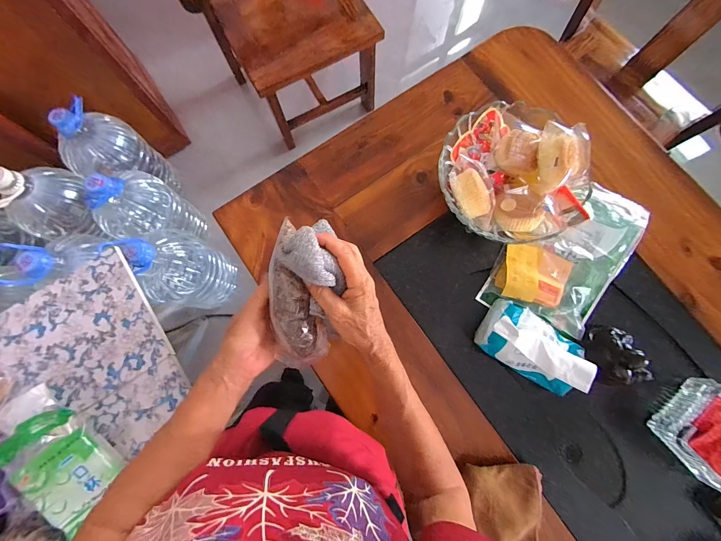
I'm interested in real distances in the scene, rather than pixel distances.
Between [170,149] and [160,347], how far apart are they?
3.209ft

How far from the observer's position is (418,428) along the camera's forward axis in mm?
346

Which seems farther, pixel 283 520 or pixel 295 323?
pixel 295 323

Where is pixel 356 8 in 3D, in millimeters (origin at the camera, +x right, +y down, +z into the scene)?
(-12, -886, 1076)

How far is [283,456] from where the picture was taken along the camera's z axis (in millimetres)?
358

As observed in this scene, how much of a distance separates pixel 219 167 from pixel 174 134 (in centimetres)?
19.8

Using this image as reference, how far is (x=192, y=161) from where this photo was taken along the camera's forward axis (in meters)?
1.39

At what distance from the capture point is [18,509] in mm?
637

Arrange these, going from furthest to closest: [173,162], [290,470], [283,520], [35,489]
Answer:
[173,162] > [35,489] > [290,470] > [283,520]

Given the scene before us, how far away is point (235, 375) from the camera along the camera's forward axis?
0.36m

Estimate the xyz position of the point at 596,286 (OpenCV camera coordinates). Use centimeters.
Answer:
(40.6, 2.8, 54.7)

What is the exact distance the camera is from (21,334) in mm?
714

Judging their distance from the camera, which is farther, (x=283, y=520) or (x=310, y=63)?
(x=310, y=63)

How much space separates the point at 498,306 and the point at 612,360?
0.584ft

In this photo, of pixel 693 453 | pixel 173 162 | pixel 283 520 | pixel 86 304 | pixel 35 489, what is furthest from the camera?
pixel 173 162

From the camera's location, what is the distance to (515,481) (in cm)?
47.9

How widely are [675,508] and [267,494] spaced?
0.68 metres

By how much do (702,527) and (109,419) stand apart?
3.619 feet

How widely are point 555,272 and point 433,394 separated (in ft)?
0.95

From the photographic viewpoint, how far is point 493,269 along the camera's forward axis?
0.56m

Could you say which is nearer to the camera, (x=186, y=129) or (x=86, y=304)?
(x=86, y=304)

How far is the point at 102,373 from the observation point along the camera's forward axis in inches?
27.52

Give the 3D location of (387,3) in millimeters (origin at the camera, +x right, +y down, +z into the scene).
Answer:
(186, -1819, 2169)
